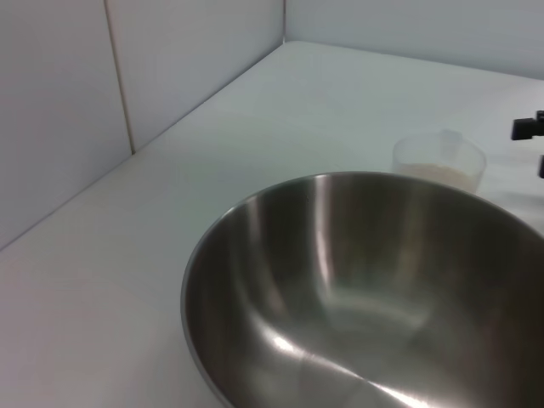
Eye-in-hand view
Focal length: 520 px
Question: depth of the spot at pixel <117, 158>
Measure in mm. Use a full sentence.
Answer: The camera is separated from the spot at pixel <117, 158> by 530 millimeters.

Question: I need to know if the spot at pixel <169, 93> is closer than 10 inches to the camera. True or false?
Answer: false

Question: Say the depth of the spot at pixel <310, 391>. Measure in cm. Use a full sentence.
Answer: The camera is separated from the spot at pixel <310, 391> by 32.6 centimeters.

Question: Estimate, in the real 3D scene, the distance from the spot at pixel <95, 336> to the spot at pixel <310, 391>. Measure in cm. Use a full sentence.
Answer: In the real scene, the spot at pixel <95, 336> and the spot at pixel <310, 391> are separated by 15.4 centimeters, point to point.

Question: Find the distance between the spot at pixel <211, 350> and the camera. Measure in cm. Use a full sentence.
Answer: The distance between the lens and the spot at pixel <211, 350> is 29.3 centimeters.

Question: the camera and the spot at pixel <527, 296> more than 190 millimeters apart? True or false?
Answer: true

